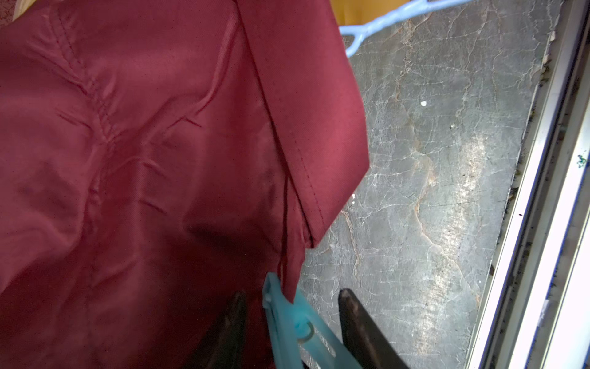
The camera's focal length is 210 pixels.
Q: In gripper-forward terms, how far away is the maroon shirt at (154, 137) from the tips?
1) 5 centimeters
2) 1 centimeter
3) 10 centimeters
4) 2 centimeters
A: 1) 5 centimeters
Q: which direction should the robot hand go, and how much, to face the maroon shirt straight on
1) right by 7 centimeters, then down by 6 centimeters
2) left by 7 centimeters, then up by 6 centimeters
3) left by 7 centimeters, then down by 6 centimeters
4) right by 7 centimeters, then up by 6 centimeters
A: 2) left by 7 centimeters, then up by 6 centimeters
